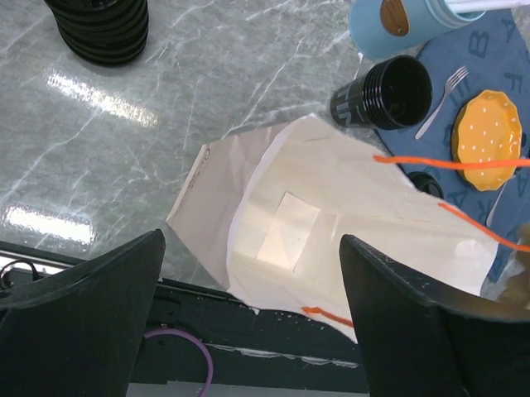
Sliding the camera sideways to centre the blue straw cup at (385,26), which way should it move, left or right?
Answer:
right
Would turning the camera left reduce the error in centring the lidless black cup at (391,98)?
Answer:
no
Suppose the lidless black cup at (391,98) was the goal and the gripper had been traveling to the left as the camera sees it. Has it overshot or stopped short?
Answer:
overshot
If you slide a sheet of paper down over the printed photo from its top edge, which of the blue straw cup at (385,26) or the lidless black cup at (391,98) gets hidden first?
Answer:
the blue straw cup
